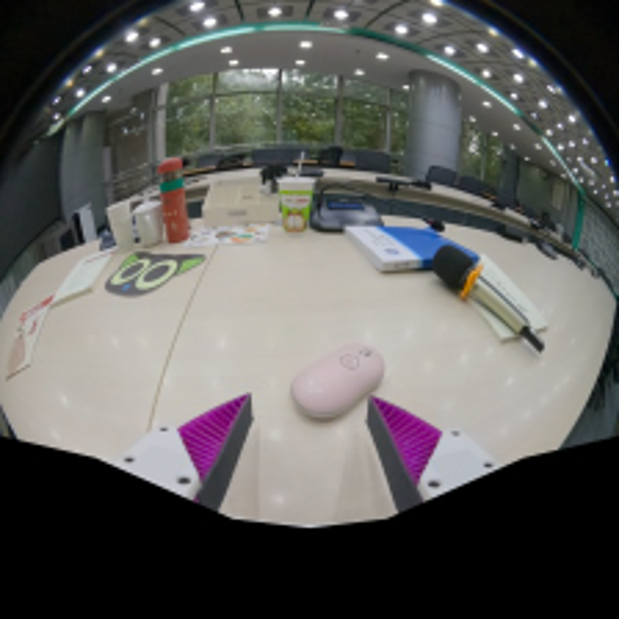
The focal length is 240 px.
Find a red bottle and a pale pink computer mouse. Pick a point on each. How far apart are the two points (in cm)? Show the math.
Red bottle: pixel (172, 189), depth ≈ 45.4 cm
Pale pink computer mouse: pixel (332, 385), depth ≈ 20.5 cm
Difference across the image ≈ 49.4 cm
Depth difference = 45.4 − 20.5 = 24.9 cm
Distance = √(difference across the image² + depth difference²) = √(49.4² + 24.9²) = 55.3 cm
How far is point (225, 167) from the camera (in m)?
2.281
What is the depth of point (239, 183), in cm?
65.2
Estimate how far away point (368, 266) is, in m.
0.453
